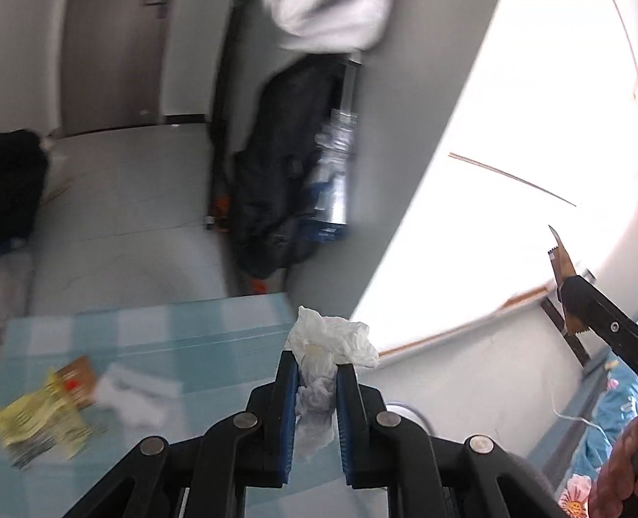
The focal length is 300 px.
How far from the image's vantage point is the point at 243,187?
20.20 inches

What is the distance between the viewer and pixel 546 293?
1389 mm

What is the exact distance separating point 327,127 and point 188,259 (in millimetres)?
775

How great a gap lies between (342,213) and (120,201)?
3.904ft

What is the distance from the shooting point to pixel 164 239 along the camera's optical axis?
1075 mm

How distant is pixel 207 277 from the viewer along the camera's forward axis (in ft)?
3.255

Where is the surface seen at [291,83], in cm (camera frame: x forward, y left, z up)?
(43.2, 4.2, 28.5)

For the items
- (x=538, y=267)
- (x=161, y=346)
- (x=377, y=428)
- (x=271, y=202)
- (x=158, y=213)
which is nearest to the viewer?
(x=377, y=428)

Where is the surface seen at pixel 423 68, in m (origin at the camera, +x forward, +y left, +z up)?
(0.336, -0.141, 0.263)

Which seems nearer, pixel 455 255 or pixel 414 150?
pixel 414 150

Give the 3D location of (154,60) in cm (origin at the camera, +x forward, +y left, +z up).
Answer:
(163.0, 117.3, 149.3)

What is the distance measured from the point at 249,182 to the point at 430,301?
0.470 meters

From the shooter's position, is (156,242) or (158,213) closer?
(156,242)

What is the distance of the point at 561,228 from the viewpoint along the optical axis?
2.658 ft

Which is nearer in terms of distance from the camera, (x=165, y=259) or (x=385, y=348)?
(x=385, y=348)

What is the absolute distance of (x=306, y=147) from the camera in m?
0.480

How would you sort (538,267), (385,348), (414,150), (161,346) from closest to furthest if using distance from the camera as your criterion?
1. (161,346)
2. (414,150)
3. (385,348)
4. (538,267)

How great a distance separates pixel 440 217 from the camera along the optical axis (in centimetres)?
45.1

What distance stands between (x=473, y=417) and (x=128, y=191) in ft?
5.693

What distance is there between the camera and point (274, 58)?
0.751 m

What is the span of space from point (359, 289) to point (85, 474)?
0.494 m

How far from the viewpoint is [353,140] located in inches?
19.06

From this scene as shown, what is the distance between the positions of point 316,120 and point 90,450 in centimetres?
55.0
